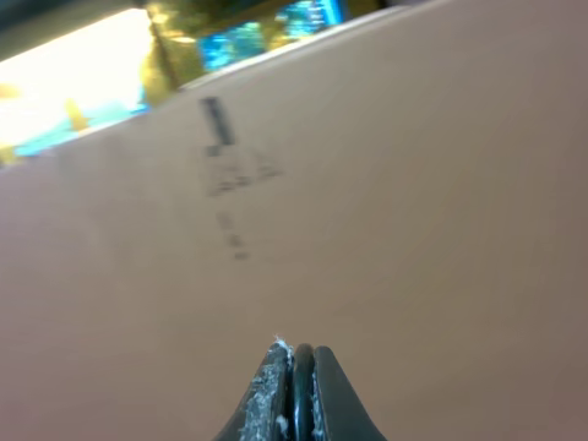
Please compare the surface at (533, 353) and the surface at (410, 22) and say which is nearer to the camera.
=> surface at (410, 22)
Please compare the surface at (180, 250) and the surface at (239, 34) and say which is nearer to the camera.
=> surface at (180, 250)
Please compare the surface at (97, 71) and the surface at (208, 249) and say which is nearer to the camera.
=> surface at (208, 249)
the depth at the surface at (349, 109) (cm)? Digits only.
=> 41.9
